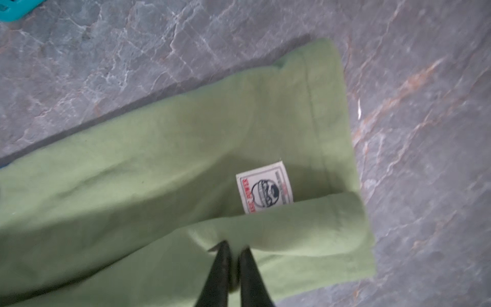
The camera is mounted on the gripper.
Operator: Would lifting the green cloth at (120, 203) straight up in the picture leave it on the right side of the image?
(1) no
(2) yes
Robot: 1
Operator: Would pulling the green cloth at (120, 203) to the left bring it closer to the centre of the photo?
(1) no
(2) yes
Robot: 1
